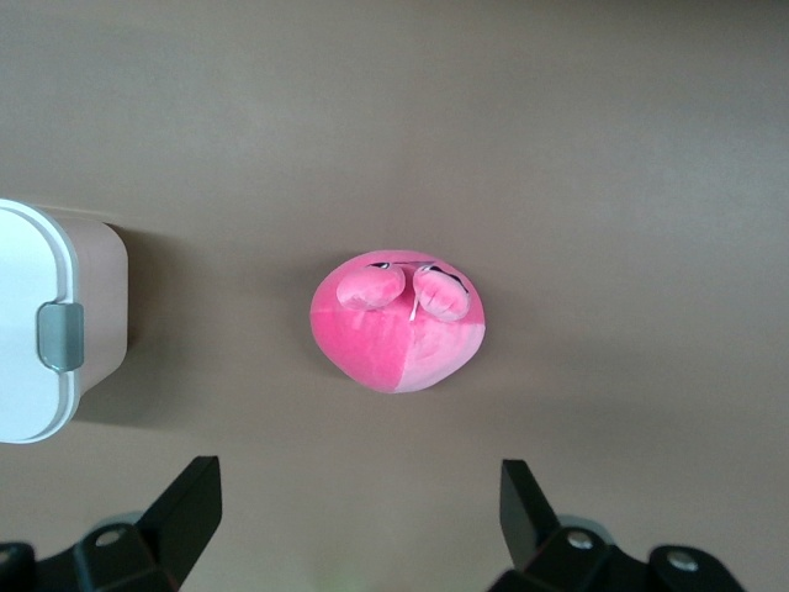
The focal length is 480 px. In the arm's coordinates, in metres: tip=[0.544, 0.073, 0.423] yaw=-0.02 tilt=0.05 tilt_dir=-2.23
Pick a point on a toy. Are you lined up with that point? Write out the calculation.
Toy: pixel (397, 321)
Going straight down, the gripper lands at: (392, 315)
Error right in the image ≈ 0.005 m
Error up in the image ≈ -0.006 m
Image right, in the arm's axes = (cos(yaw), sin(yaw)) = (cos(-0.02), sin(-0.02)) = (1.000, -0.020)
Image up, in the arm's axes = (-sin(yaw), cos(yaw)) = (0.020, 1.000)
Move = error right × image right + error up × image up = 0.005 × (1.000, -0.020) + (-0.006) × (0.020, 1.000) = (0.005, -0.006) m
Goal = tip + move = (0.544, 0.073) + (0.005, -0.006) = (0.549, 0.067) m
Length of the move = √(0.005² + (-0.006)²) = 0.008 m
Lined up (within 0.02 m)? 0.008 < 0.02, so yes
